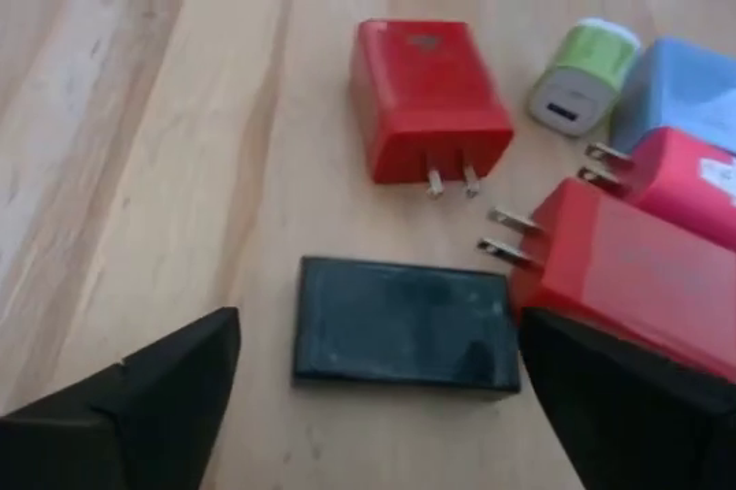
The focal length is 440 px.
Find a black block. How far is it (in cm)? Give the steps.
Location: (402, 325)
Opposite edges: (405, 385), (411, 266)
Size in the image = sqrt((411 - 405)^2 + (385 - 266)^2) = 119 px
Real size ≈ 3.2 cm
Distance = focal length * real size / size in the image = 440 * 3.2 / 119 = 11.8 cm
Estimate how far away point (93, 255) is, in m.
0.132
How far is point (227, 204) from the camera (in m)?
0.146
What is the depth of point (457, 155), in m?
0.148
